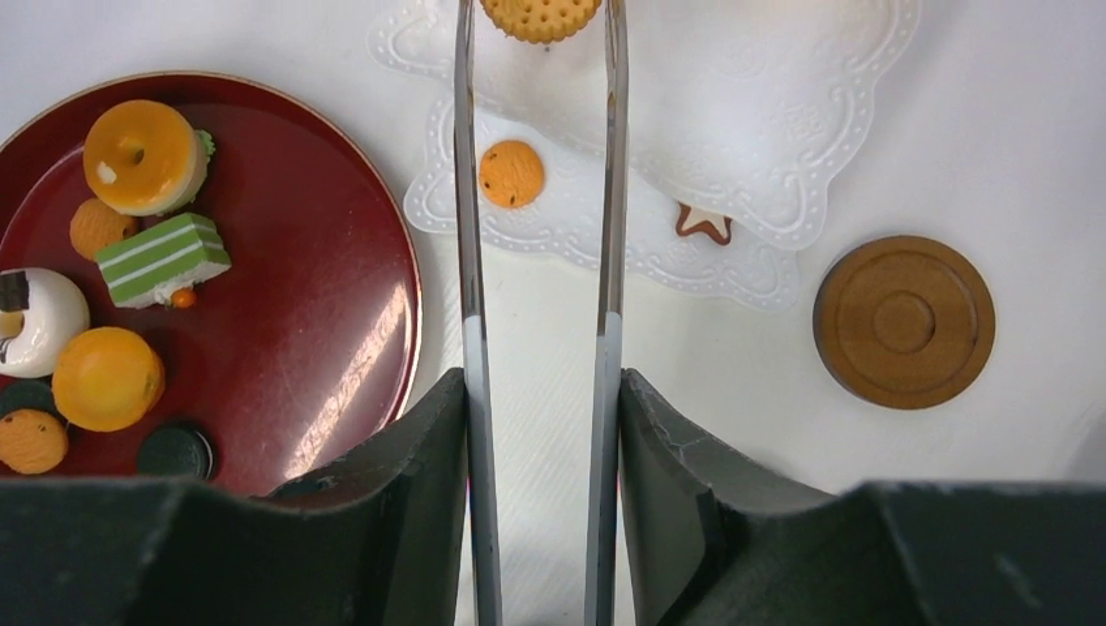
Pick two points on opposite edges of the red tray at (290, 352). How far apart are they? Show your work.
Physical size ≈ 21.2 cm
Opposite edges: (91, 311), (406, 232)
Size in the image = sqrt((406 - 91)^2 + (311 - 232)^2) = 325 px
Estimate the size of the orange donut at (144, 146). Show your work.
Physical size ≈ 6.9 cm
Opposite edges: (84, 158), (206, 158)
Size in the image = 206 - 84 = 122 px
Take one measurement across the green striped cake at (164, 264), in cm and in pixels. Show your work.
Physical size ≈ 3.9 cm
Opposite edges: (148, 229), (176, 290)
Size in the image = sqrt((176 - 148)^2 + (290 - 229)^2) = 67 px
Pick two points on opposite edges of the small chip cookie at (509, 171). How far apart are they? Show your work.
Physical size ≈ 4.3 cm
Opposite edges: (496, 144), (525, 203)
Size in the image = sqrt((525 - 496)^2 + (203 - 144)^2) = 66 px
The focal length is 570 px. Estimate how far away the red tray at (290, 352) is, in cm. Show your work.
Distance = focal length * physical size / size in the image = 570 * 21.2 / 325 = 37.2 cm
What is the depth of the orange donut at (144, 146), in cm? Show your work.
Distance = focal length * physical size / size in the image = 570 * 6.9 / 122 = 32.2 cm
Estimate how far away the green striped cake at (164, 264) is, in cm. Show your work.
Distance = focal length * physical size / size in the image = 570 * 3.9 / 67 = 33.2 cm
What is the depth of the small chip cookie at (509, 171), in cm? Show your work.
Distance = focal length * physical size / size in the image = 570 * 4.3 / 66 = 37.1 cm
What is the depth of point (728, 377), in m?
0.360
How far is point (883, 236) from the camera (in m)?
0.359
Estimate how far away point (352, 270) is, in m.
0.361
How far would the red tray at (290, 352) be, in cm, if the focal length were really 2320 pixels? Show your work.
Distance = focal length * physical size / size in the image = 2320 * 21.2 / 325 = 151.3 cm
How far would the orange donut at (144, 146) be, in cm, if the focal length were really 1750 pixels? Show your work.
Distance = focal length * physical size / size in the image = 1750 * 6.9 / 122 = 99.0 cm
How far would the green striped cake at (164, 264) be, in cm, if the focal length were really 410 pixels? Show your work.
Distance = focal length * physical size / size in the image = 410 * 3.9 / 67 = 23.9 cm
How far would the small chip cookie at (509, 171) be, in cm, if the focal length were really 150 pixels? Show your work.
Distance = focal length * physical size / size in the image = 150 * 4.3 / 66 = 9.8 cm
